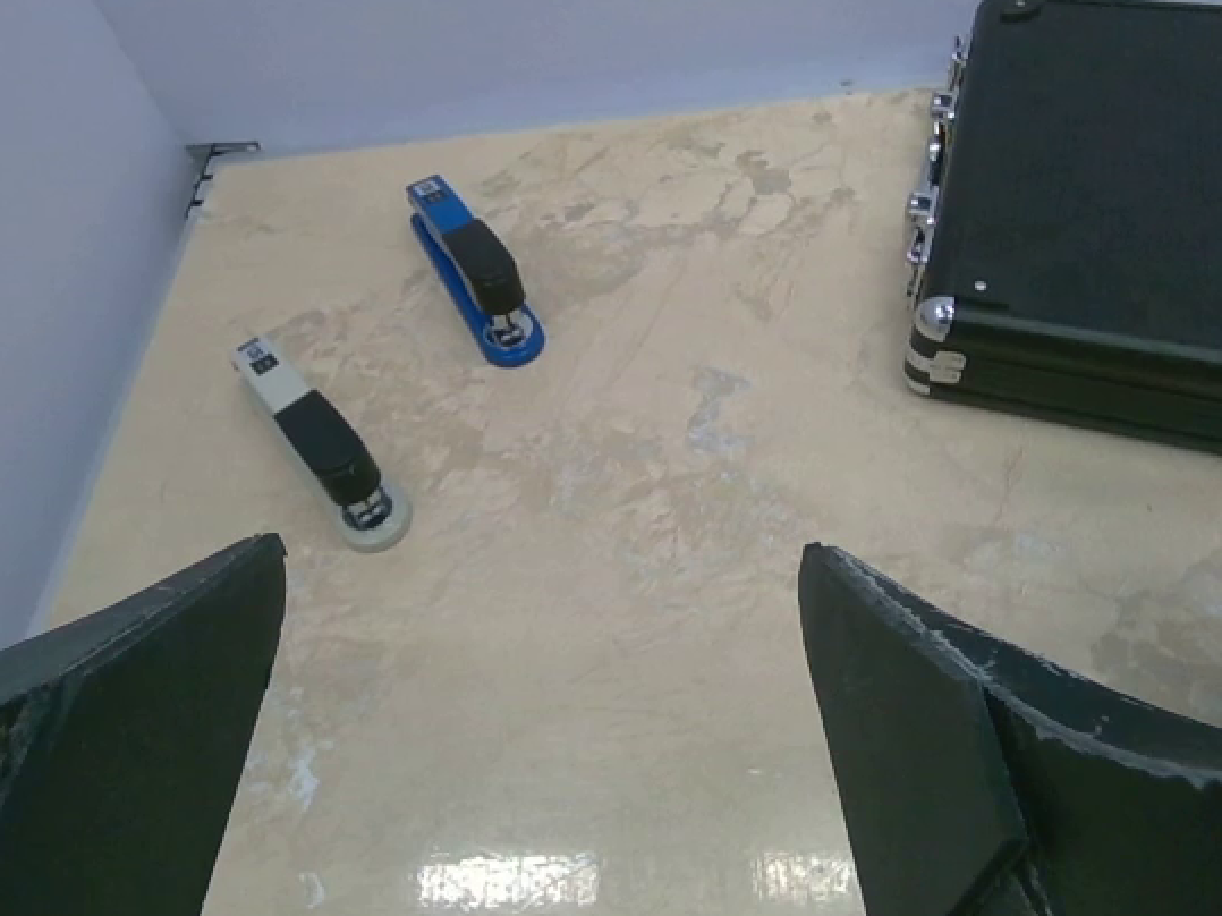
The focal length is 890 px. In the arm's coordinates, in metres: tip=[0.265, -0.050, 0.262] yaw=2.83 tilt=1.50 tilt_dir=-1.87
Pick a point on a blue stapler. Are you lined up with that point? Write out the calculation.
Blue stapler: pixel (472, 270)
Spot straight below the gripper: (657, 862)
Offset right in the picture ≈ -0.081 m
Offset up in the picture ≈ 0.280 m
Picture right, in the arm's axes = (cos(yaw), sin(yaw)) = (cos(2.83), sin(2.83)) = (-0.952, 0.307)
Picture up, in the arm's axes = (-sin(yaw), cos(yaw)) = (-0.307, -0.952)
Move = offset right × picture right + offset up × picture up = -0.081 × (-0.952, 0.307) + 0.280 × (-0.307, -0.952) = (-0.009, -0.291) m
Goal = tip + move = (0.265, -0.050) + (-0.009, -0.291) = (0.256, -0.341) m
Distance to move = √((-0.009)² + (-0.291)²) = 0.291 m
Lined up (within 0.02 m)? 0.291 ≥ 0.02, so no
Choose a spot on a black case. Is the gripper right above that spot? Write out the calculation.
Black case: pixel (1118, 225)
Spot straight below the gripper: (657, 862)
Offset right in the picture ≈ 0.245 m
Offset up in the picture ≈ 0.263 m
Picture right, in the arm's axes = (cos(yaw), sin(yaw)) = (cos(2.83), sin(2.83)) = (-0.952, 0.307)
Picture up, in the arm's axes = (-sin(yaw), cos(yaw)) = (-0.307, -0.952)
Move = offset right × picture right + offset up × picture up = 0.245 × (-0.952, 0.307) + 0.263 × (-0.307, -0.952) = (-0.314, -0.175) m
Goal = tip + move = (0.265, -0.050) + (-0.314, -0.175) = (-0.049, -0.225) m
Distance to move = √((-0.314)² + (-0.175)²) = 0.359 m
Lined up (within 0.02 m)? 0.359 ≥ 0.02, so no
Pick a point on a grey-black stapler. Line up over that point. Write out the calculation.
Grey-black stapler: pixel (323, 445)
Spot straight below the gripper: (657, 862)
Offset right in the picture ≈ -0.144 m
Offset up in the picture ≈ 0.171 m
Picture right, in the arm's axes = (cos(yaw), sin(yaw)) = (cos(2.83), sin(2.83)) = (-0.952, 0.307)
Picture up, in the arm's axes = (-sin(yaw), cos(yaw)) = (-0.307, -0.952)
Move = offset right × picture right + offset up × picture up = -0.144 × (-0.952, 0.307) + 0.171 × (-0.307, -0.952) = (0.085, -0.207) m
Goal = tip + move = (0.265, -0.050) + (0.085, -0.207) = (0.350, -0.257) m
Distance to move = √(0.085² + (-0.207)²) = 0.224 m
Lined up to begin with (within 0.02 m)? 0.224 ≥ 0.02, so no
